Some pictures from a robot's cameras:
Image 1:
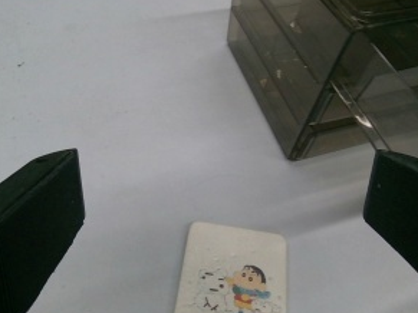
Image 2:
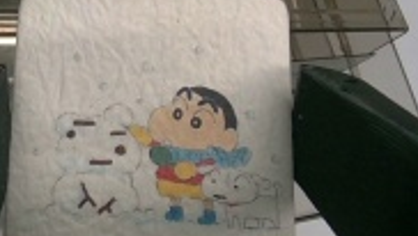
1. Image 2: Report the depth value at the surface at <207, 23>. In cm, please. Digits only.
9.3
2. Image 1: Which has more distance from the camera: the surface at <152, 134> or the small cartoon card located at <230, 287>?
surface at <152, 134>
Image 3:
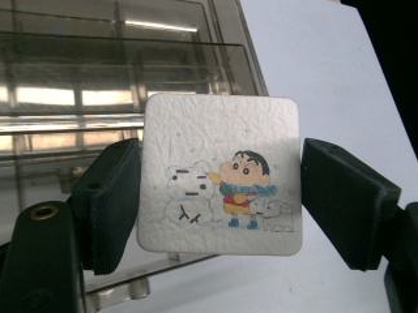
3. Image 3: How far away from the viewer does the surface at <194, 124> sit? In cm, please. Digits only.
9.1
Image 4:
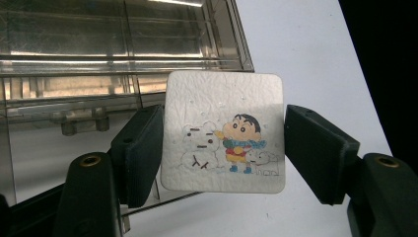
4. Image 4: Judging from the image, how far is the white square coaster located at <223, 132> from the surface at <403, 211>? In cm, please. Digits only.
5.7
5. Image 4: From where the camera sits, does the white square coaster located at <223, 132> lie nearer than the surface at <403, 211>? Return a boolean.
False
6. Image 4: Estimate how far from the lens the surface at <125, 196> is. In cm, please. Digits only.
6.7
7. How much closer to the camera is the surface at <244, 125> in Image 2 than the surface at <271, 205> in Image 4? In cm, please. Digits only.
16.0
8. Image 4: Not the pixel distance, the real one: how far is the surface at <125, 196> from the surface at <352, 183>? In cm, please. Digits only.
7.2
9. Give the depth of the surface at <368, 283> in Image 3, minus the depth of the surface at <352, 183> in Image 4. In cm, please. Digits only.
24.8
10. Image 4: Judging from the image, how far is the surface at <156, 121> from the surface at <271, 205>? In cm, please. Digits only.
21.9
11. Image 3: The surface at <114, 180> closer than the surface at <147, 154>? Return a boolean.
True
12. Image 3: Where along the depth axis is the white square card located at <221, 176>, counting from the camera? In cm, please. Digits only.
8.9
